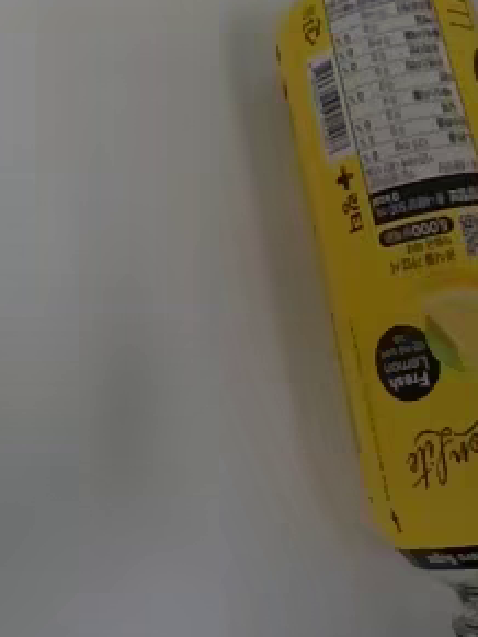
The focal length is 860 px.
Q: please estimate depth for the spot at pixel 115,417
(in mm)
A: About 262 millimeters
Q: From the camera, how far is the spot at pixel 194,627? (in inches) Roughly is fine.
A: About 10 inches
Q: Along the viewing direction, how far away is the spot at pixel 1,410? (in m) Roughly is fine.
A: About 0.25 meters
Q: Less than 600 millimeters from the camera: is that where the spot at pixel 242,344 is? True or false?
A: True
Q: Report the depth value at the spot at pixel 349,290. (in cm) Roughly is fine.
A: About 25 centimeters
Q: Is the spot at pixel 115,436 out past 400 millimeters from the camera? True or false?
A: False
